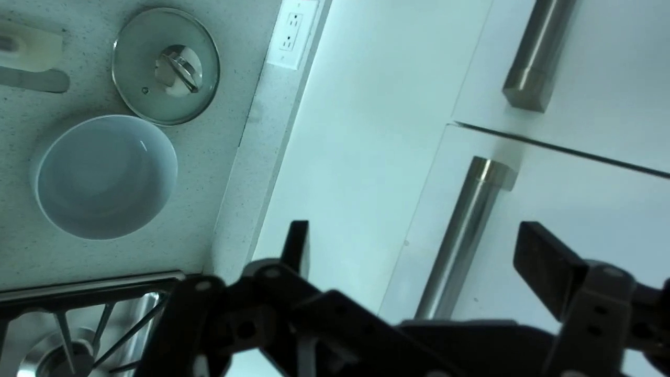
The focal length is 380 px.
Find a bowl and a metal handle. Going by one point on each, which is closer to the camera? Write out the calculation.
Bowl: at (103, 165), depth ≈ 54.5 cm
Metal handle: at (529, 82), depth ≈ 16.8 cm
Compare the depths: 16.8 < 54.5
Closer: metal handle
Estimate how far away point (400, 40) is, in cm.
59.1
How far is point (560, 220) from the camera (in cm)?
19.6
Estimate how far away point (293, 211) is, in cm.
67.8
